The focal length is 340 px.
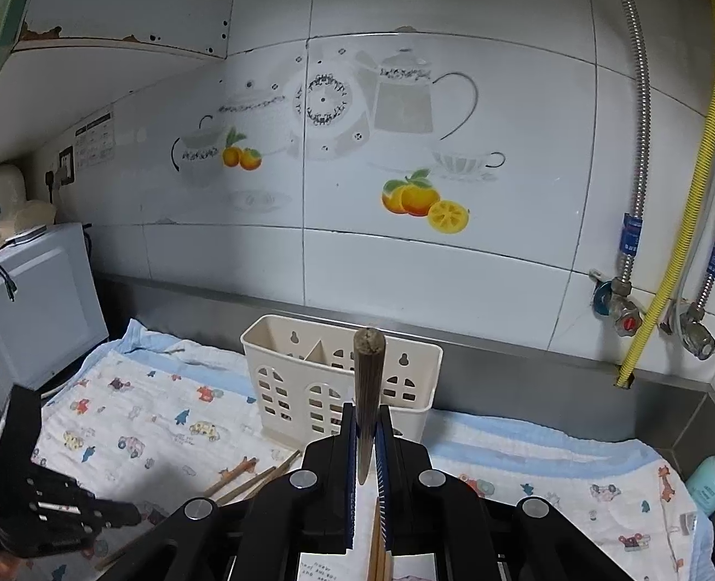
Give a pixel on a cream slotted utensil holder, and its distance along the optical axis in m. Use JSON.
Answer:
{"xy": [297, 363], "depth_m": 0.300}

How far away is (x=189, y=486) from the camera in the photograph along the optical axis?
29.6 centimetres

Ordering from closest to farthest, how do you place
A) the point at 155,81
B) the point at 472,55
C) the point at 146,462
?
the point at 472,55 < the point at 146,462 < the point at 155,81

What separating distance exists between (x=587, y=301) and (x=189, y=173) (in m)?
0.571

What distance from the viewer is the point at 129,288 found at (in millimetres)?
547

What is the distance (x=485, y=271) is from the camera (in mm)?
374

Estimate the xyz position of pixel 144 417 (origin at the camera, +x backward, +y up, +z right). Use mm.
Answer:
(-383, -170, -303)

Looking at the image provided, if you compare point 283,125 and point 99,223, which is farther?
point 99,223

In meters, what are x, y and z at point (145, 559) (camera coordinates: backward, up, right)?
(-0.040, -0.051, -0.042)

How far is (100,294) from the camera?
0.592 m

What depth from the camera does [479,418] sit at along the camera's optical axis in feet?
1.327

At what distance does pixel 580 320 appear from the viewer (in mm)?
352

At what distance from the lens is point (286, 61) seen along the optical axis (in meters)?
0.345

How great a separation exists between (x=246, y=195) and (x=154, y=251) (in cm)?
23.8

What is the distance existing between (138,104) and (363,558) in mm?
713

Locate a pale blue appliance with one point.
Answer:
(34,308)

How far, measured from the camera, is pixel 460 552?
47mm

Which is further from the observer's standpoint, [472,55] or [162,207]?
[162,207]

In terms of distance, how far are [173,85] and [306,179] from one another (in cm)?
29.0

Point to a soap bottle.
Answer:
[713, 472]
